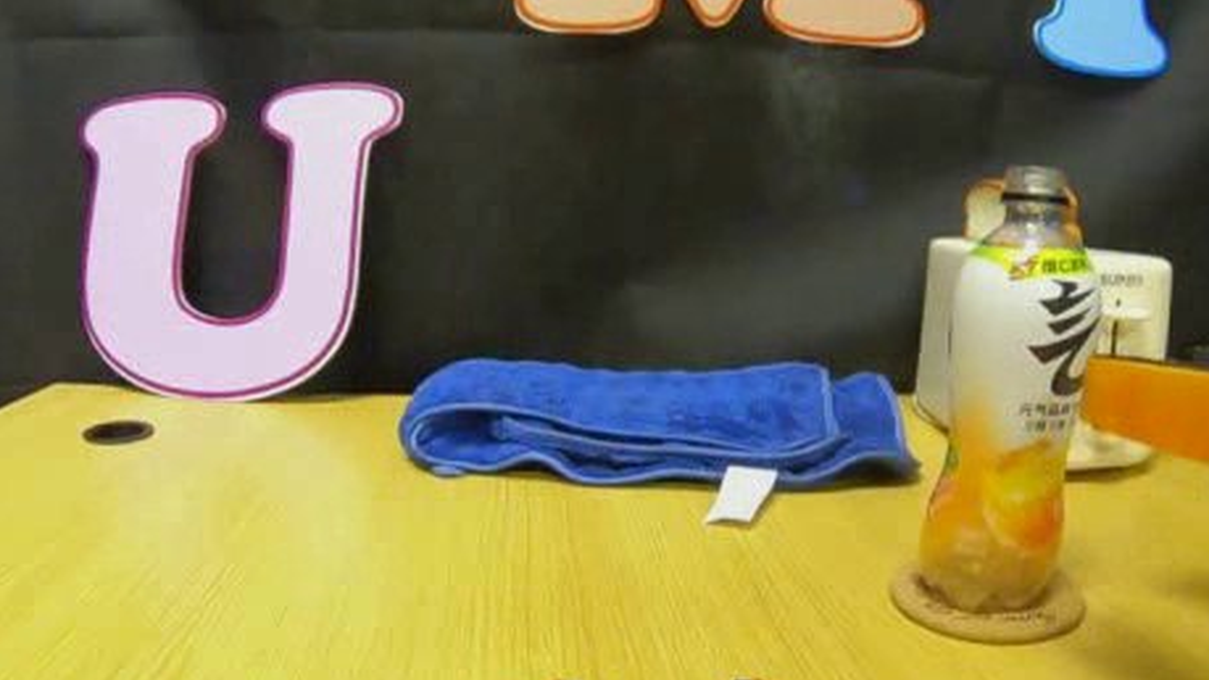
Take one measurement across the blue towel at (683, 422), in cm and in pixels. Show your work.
Physical size ≈ 32.5 cm
Endpoints: (404, 420), (899, 424)
Size in pixels = √((899 − 404)² + (424 − 420)²) = 495 px
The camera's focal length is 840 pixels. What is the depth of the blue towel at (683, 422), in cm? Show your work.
Depth = focal length × physical size / size in pixels = 840 × 32.5 / 495 = 55.2 cm
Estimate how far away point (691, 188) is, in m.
0.670
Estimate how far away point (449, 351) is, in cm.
66.8
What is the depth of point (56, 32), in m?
0.561
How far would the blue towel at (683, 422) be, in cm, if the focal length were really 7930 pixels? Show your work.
Depth = focal length × physical size / size in pixels = 7930 × 32.5 / 495 = 520.7 cm
